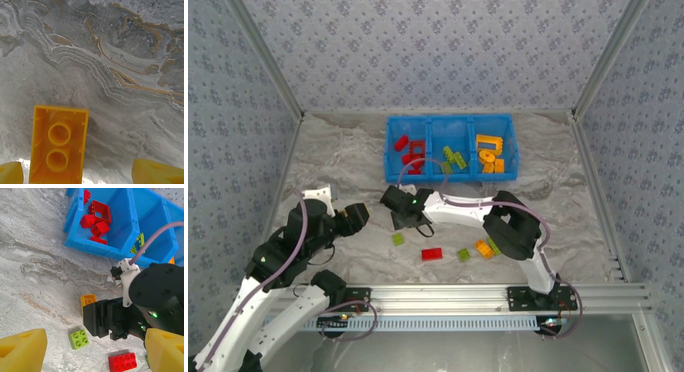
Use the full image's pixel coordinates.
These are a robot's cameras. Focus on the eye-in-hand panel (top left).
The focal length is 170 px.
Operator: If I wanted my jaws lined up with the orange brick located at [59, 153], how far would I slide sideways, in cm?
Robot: Left 1.1 cm
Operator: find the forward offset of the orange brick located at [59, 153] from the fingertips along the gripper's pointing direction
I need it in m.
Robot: 0.014 m
